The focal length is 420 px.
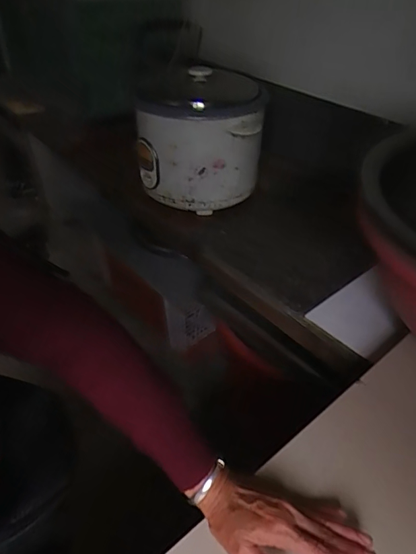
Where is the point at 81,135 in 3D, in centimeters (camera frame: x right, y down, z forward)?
(-41.3, -46.4, 138.2)

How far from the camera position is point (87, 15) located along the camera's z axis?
50.13 inches

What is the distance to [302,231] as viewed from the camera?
107.7 cm

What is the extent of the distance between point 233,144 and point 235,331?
407mm

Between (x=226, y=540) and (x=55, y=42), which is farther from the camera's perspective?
(x=55, y=42)

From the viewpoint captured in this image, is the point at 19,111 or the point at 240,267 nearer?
the point at 240,267

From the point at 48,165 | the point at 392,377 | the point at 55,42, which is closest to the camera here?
the point at 392,377

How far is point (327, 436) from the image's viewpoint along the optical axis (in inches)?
21.98

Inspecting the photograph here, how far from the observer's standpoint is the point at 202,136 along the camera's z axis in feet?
2.747

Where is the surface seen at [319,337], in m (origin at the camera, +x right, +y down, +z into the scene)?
(0.184, 0.101, 0.699)

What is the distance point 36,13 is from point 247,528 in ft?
4.896

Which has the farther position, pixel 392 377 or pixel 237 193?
pixel 237 193

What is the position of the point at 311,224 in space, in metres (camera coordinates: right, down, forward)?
(0.266, -0.136, 1.086)

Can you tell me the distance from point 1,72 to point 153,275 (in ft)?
3.326

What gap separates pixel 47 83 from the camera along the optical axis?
4.609 feet

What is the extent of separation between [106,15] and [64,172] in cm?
50.0

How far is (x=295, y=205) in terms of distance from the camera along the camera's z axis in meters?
1.105

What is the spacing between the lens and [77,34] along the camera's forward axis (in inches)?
50.98

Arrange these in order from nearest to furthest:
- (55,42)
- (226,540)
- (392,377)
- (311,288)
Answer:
1. (226,540)
2. (392,377)
3. (311,288)
4. (55,42)

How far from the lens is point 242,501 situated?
1.331ft

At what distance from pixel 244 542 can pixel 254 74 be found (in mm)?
1221

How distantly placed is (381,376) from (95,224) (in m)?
1.111

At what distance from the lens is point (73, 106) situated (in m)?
1.376
